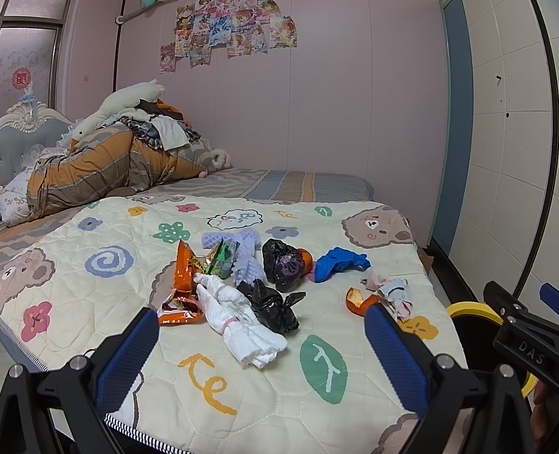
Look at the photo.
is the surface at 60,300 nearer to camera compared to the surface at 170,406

Nope

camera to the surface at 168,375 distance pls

0.221 m

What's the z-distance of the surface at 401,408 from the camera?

0.192 m

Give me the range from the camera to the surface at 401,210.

1.826 m

